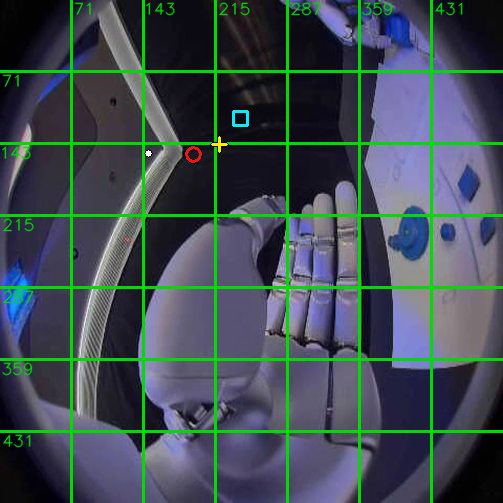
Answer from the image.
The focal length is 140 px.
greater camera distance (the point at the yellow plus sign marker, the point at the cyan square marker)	the point at the yellow plus sign marker
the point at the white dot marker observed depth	118 cm
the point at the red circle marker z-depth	135 cm
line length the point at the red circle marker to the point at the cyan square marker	63 cm
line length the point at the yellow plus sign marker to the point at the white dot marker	85 cm
